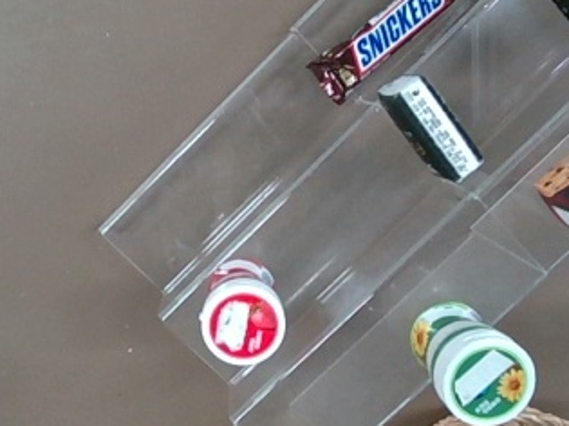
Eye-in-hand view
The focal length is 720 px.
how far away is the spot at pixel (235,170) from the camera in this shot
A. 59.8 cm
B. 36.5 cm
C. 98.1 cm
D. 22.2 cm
A
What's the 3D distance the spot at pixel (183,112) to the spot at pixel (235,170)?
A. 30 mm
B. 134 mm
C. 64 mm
C
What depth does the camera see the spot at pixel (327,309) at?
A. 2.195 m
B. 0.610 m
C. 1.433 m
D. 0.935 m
B
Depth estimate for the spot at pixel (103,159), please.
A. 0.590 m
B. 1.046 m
A
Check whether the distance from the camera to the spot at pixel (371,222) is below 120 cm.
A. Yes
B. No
A
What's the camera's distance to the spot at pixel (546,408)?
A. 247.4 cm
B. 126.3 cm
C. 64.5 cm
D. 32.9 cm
C
